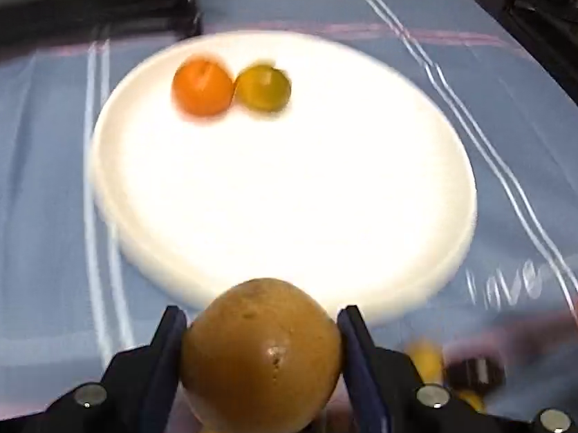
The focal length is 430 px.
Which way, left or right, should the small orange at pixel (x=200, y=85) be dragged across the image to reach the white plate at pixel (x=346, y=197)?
Right

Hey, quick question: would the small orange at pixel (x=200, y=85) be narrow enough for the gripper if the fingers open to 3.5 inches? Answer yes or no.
Yes

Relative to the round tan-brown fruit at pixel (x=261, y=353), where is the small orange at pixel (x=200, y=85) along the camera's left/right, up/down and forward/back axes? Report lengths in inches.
Left 1.6 inches / up 4.7 inches / forward 7.4 inches

